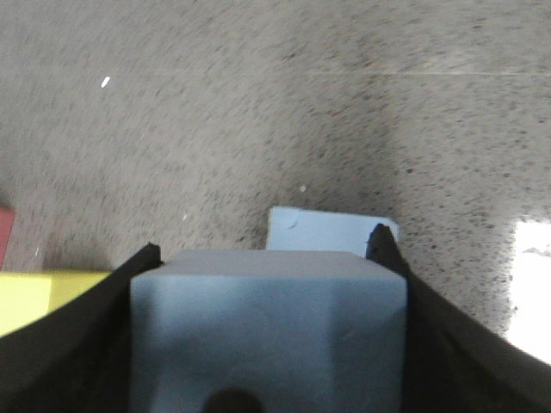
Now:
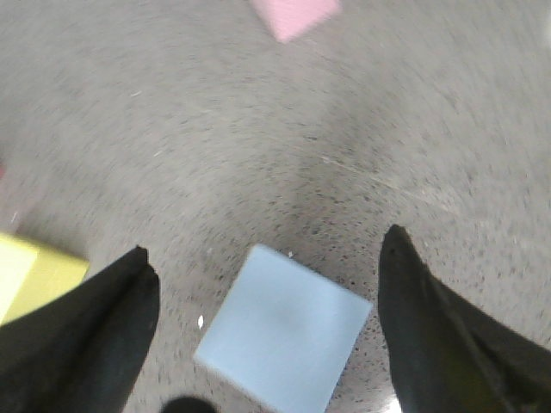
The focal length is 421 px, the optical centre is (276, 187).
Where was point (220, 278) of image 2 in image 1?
[241, 240]
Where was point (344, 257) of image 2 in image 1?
[360, 169]
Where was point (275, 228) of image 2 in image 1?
[279, 167]
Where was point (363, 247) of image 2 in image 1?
[377, 150]
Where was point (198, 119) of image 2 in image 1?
[169, 85]
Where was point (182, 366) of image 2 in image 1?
hidden
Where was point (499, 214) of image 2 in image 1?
[525, 55]
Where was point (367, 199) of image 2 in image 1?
[366, 98]
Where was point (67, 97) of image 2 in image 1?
[45, 114]
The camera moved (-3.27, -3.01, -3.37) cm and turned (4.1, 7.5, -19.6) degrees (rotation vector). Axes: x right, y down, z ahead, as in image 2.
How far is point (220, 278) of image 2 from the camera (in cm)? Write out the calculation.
Match in image 1: (241, 240)
Lens distortion: small
With the camera's turn undone = (241, 240) rotated by (-4.1, -7.5, 19.6) degrees = (163, 247)
Parallax in x = 163 - 220 = -57 px
Pixels from centre = 163 - 276 = -113 px
Depth = (focal length · move right - pixels from centre · move ahead) / parallax = (421 · (-3.27) - (-113) · (-3.37)) / (-57) = (-1376.67 - 380.81) / (-57) = -1757.48 / (-57) = 30.8 cm
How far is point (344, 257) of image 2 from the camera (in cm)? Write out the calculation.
Match in image 1: (360, 169)
Lens distortion: small
With the camera's turn undone = (360, 169) rotated by (-4.1, -7.5, 19.6) degrees = (301, 218)
Parallax in x = 301 - 344 = -43 px
Pixels from centre = 301 - 276 = 25 px
Depth = (focal length · move right - pixels from centre · move ahead) / parallax = (421 · (-3.27) - 25 · (-3.37)) / (-43) = (-1376.67 - (-84.25)) / (-43) = -1292.42 / (-43) = 30.1 cm
